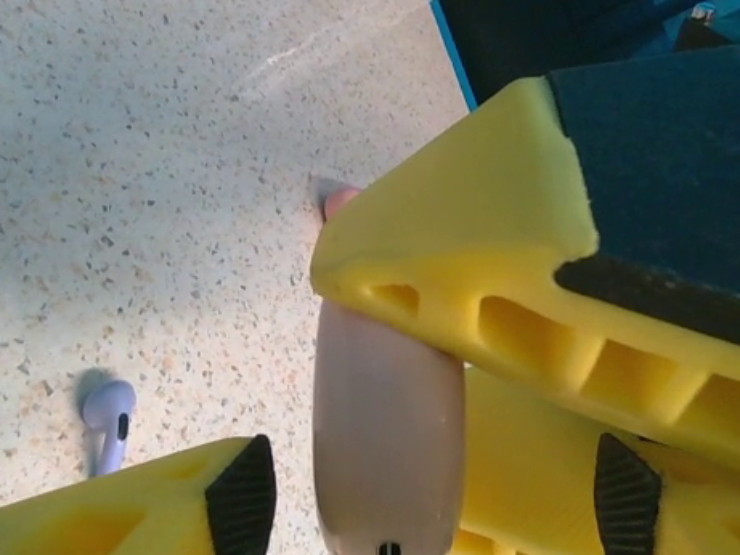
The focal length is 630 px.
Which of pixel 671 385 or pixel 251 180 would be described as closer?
pixel 671 385

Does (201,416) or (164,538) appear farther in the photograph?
(201,416)

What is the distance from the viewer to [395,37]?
547mm

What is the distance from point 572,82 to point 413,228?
28mm

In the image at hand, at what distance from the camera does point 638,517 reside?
0.245 feet

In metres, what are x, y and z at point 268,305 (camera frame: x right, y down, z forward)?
(-0.045, 0.012, 0.286)

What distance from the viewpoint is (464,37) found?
2.416 feet

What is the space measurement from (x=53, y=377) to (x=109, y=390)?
0.054 feet

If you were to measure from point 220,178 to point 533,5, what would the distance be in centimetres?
54.9

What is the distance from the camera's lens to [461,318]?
0.071 meters

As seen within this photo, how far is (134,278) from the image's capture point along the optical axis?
231 mm

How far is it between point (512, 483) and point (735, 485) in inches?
1.94

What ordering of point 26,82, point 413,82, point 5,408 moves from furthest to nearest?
point 413,82
point 26,82
point 5,408

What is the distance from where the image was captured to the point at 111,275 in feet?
0.731

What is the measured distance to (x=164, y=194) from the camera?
10.05 inches

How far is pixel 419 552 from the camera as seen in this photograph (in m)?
0.081

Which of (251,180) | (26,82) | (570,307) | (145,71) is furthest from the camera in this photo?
(251,180)

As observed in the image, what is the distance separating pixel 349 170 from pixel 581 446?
11.68 inches

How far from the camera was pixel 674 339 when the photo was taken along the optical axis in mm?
59

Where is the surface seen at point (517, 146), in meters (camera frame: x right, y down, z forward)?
(0.017, -0.015, 0.071)

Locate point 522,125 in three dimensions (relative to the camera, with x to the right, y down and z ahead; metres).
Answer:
(0.018, -0.018, 0.073)

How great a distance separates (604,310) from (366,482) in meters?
0.037

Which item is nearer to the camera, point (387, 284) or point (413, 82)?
point (387, 284)
